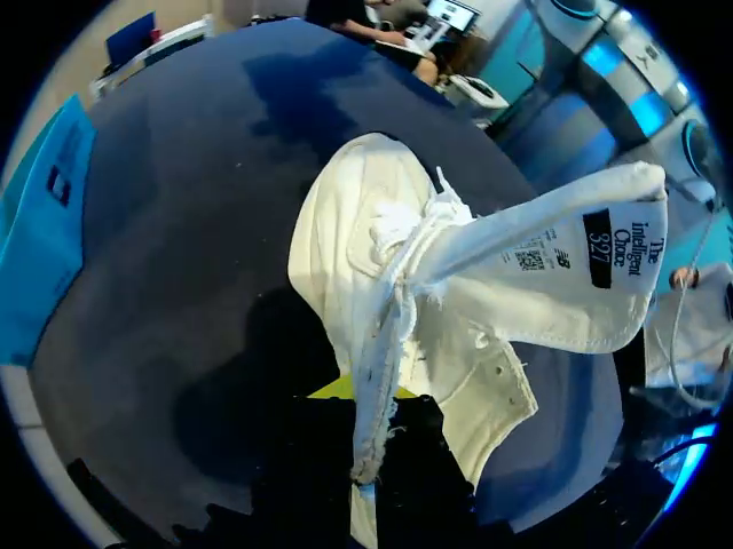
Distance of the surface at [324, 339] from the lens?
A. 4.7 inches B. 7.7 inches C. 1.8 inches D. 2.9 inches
B

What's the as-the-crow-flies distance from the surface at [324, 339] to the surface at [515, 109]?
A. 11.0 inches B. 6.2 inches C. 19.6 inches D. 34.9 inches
D

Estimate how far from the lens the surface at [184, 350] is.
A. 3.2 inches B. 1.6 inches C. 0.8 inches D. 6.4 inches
D

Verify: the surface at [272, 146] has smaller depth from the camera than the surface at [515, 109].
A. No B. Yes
B

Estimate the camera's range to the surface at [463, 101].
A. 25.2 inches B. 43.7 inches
B

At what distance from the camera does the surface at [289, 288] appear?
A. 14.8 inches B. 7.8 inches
B

